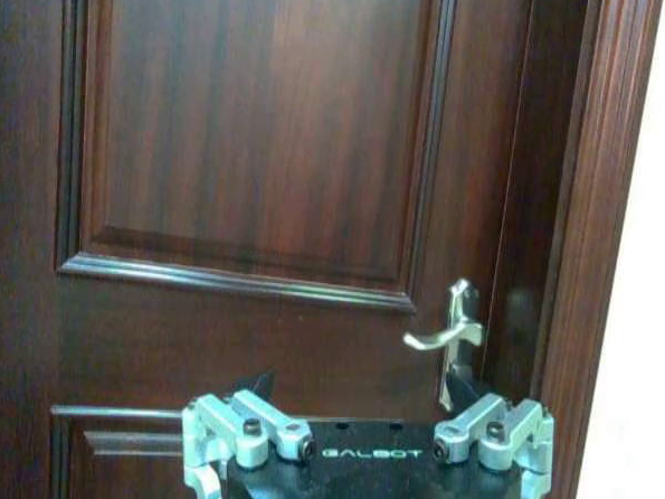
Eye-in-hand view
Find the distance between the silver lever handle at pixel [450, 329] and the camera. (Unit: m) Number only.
0.480
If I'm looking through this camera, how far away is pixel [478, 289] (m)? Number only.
0.523
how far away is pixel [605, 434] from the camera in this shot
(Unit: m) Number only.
0.472
